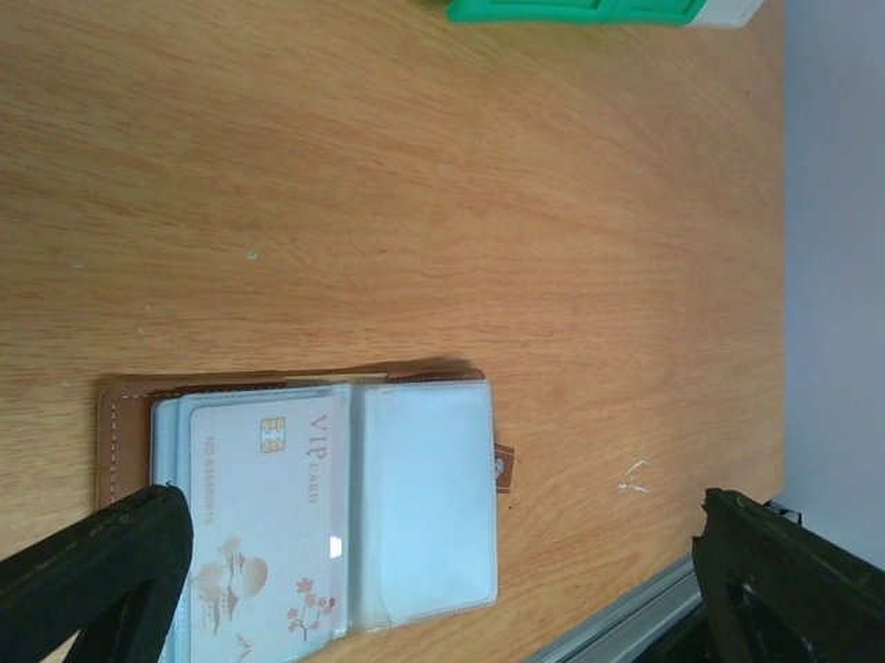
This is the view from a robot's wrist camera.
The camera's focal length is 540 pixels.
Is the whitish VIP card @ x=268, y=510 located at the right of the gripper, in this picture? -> No.
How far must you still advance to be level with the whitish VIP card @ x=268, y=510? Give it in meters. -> 0.062 m.
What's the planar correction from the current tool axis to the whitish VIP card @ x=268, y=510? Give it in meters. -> 0.057 m to the left / 0.060 m down.
